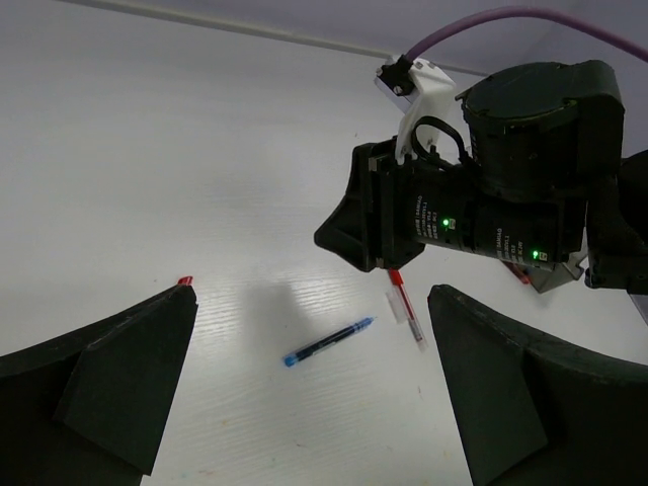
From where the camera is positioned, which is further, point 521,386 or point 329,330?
point 329,330

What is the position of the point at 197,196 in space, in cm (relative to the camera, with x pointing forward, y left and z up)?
(44.0, 14.3, 5.8)

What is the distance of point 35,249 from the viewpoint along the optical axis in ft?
1.144

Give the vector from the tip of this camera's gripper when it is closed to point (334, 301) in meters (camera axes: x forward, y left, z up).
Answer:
(0.299, -0.015, -0.043)

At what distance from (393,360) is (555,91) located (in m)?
0.326

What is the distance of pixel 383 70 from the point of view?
271 millimetres

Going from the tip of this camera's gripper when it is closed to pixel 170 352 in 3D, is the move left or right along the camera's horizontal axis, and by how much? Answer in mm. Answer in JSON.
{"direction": "left", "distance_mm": 44}

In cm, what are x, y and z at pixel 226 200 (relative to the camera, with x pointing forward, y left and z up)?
(45.2, 11.5, 5.4)

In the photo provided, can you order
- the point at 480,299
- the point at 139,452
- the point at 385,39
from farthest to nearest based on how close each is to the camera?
the point at 385,39, the point at 480,299, the point at 139,452

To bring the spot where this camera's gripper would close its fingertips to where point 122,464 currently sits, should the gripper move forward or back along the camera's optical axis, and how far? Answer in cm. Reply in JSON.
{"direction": "back", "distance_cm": 5.1}

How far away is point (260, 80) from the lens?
0.570 m

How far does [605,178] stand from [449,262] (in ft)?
1.158

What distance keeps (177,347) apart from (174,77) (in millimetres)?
475

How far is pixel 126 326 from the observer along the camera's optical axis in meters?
0.101

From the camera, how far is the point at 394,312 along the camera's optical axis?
0.475m

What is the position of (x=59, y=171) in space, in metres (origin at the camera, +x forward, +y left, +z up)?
(0.390, 0.266, 0.077)

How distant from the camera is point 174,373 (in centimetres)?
13.1

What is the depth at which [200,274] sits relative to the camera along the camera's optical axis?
400 millimetres

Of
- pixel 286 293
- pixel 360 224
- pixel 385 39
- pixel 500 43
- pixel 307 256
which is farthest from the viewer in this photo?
pixel 500 43

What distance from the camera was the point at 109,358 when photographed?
9.3 centimetres

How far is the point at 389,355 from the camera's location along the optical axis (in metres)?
0.444

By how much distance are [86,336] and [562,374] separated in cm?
10.1

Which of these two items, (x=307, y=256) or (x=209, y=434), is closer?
(x=209, y=434)

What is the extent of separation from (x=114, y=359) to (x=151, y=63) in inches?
20.28

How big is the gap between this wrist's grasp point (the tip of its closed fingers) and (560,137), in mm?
146

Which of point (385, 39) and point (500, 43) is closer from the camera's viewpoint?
point (385, 39)

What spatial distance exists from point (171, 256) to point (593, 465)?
38.9cm
